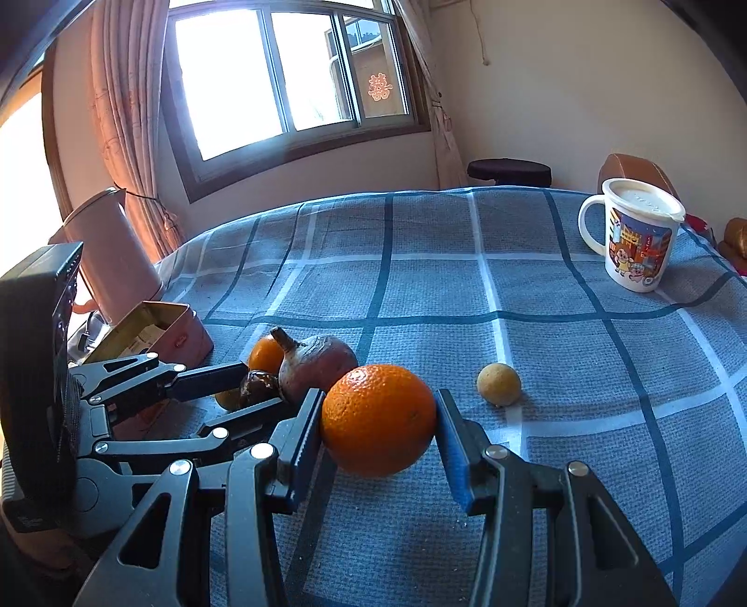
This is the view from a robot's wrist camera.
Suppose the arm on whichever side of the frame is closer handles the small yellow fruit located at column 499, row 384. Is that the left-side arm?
No

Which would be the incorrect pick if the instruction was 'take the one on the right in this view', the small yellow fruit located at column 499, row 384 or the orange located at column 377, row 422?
The orange

